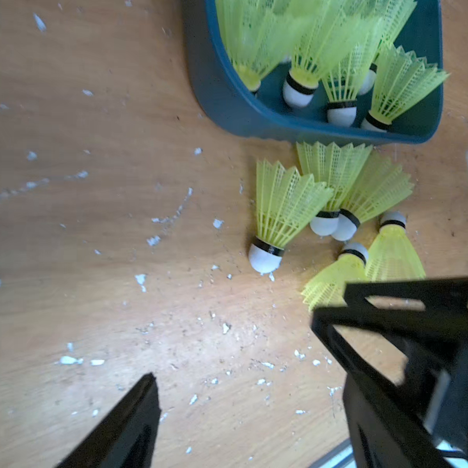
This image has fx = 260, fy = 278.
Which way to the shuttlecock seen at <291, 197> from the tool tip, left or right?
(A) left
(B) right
B
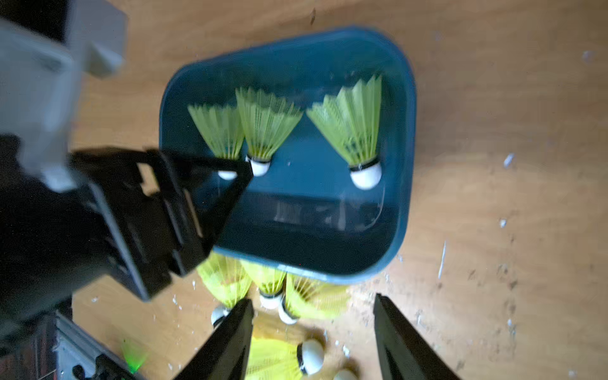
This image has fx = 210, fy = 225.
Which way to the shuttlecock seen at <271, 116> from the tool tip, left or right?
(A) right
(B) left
B
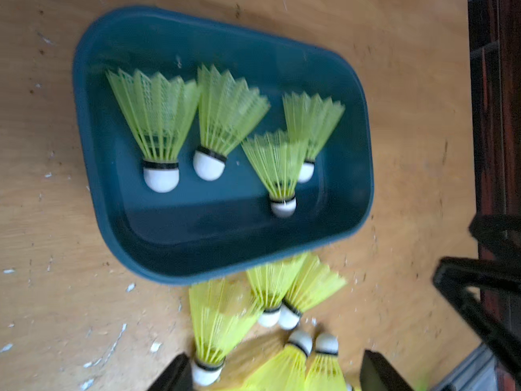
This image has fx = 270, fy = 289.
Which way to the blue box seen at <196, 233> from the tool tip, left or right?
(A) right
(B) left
B
